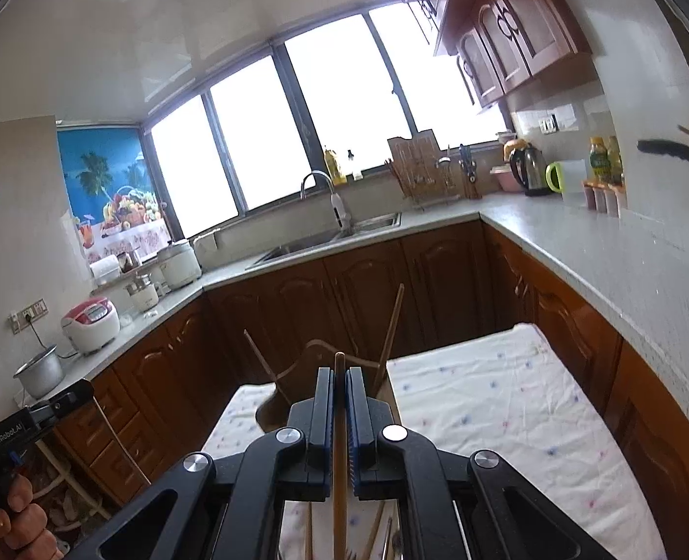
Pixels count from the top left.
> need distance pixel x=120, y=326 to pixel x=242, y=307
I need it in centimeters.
Approx. 64 centimeters
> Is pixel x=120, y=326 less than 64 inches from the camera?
Yes
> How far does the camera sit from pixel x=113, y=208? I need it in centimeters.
Approx. 147 centimeters
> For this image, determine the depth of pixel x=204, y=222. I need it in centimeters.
Approx. 200 centimeters
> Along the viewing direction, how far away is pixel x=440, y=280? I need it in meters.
Approx. 1.15 meters
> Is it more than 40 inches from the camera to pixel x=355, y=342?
Yes
